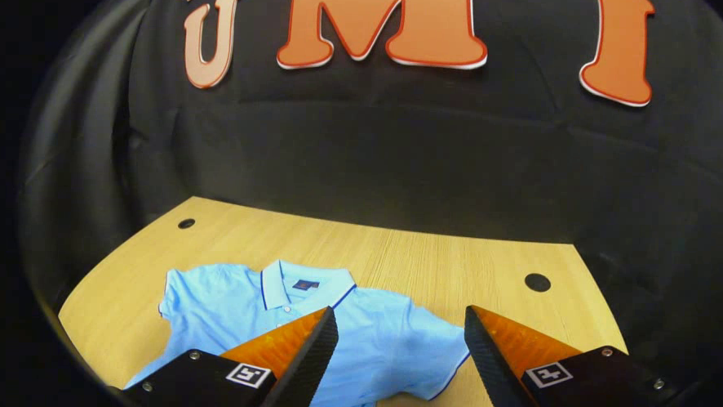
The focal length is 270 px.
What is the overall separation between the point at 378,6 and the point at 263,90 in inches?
11.12

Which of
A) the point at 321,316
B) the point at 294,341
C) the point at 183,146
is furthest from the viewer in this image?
the point at 183,146

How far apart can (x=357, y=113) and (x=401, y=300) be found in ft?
1.138

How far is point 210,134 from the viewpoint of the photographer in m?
0.566

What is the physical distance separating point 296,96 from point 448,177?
1.082 ft

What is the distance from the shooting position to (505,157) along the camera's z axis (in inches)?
15.15

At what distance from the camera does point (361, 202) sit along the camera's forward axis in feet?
1.779

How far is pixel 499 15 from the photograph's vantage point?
24.6 centimetres

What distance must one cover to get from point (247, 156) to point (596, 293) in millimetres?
782

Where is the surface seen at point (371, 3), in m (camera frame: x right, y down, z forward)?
(0.000, -0.352, 0.295)

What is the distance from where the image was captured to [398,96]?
1.264 ft

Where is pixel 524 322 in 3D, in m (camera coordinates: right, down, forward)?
(0.224, 0.197, 0.284)

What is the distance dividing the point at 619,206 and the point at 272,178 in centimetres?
76.6

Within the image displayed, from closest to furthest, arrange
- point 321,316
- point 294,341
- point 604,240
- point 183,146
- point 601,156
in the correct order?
point 294,341 → point 321,316 → point 601,156 → point 604,240 → point 183,146

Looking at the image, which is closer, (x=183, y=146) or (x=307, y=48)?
(x=307, y=48)

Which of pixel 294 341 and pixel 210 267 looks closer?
pixel 294 341

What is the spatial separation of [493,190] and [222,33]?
2.270 feet

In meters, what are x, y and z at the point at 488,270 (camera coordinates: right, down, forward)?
(0.217, 0.134, 0.404)

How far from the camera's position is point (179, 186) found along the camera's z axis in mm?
688

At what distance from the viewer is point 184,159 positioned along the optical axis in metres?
0.655

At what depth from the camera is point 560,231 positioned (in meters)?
0.425

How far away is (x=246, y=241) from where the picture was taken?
1.717 ft
